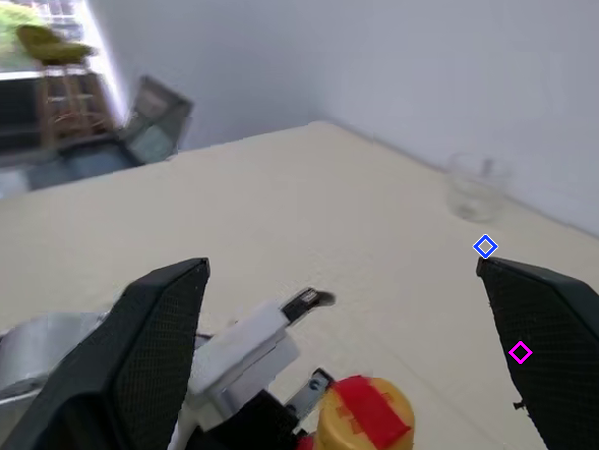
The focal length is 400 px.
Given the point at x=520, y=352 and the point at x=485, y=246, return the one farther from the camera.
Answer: the point at x=485, y=246
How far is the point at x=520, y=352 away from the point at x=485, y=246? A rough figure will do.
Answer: 48cm
